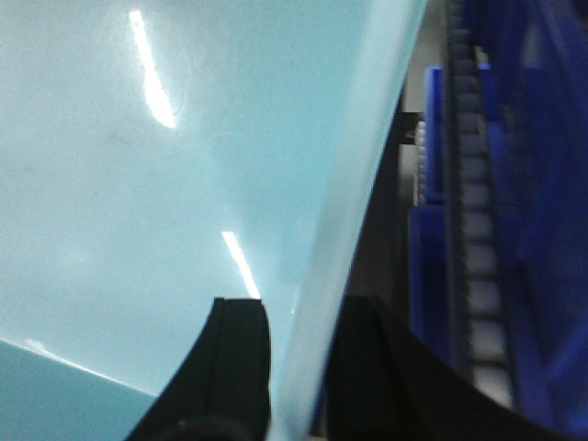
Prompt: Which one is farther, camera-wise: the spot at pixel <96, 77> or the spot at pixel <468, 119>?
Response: The spot at pixel <468, 119>.

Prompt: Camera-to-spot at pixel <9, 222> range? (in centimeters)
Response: 21.2 cm.

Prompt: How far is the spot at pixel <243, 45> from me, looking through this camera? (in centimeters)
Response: 21.7 cm.

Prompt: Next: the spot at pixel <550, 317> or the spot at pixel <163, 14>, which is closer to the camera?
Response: The spot at pixel <163, 14>.

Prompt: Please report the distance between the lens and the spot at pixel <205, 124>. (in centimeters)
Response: 21.4 cm.

